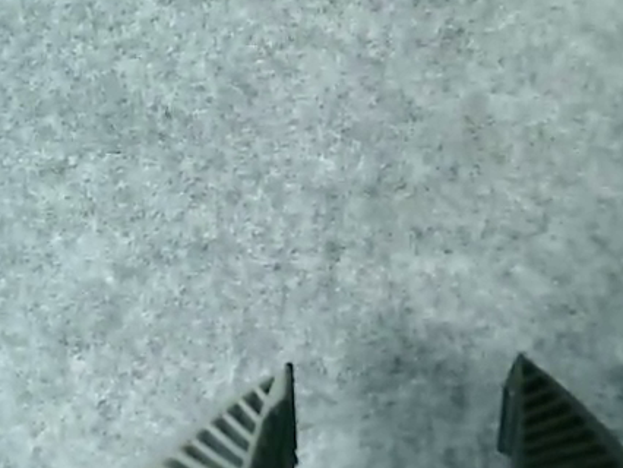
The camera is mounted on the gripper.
> Find the distance between the surface at (566,331) and the camera. Report lengths in inches.
5.4 in
> camera to the surface at (54,284) distance pls
Report lengths in inches.
6.9 in
> Please report the distance between the lens and the surface at (19,266). Report lengths in inches.
7.0 in
> Which is more close to camera, the surface at (117,113) or the surface at (321,449)?
the surface at (321,449)
> Tell me if the surface at (341,420) is nearer to the camera than 8 in.
yes
> What's the distance from my viewpoint to the surface at (82,145)? Report lengths in inches.
7.1 in
> How far does the surface at (566,331) sit from the surface at (82,145)? Report lengths in inches.
5.1 in
